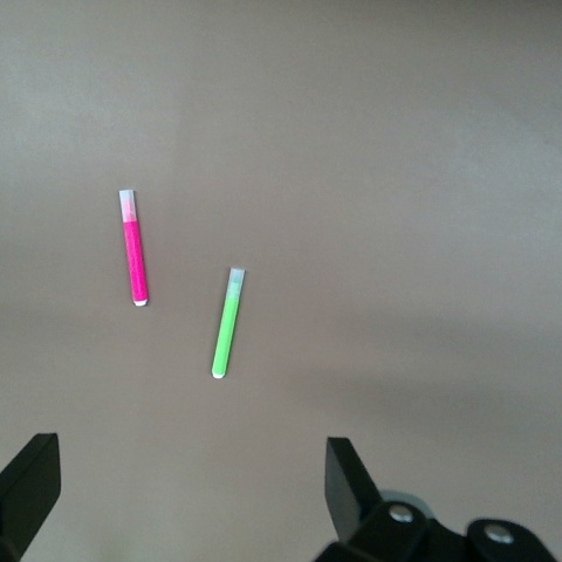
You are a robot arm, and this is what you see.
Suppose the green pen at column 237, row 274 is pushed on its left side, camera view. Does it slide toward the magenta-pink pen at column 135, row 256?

no

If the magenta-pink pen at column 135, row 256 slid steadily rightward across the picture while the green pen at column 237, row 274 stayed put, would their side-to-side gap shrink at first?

yes

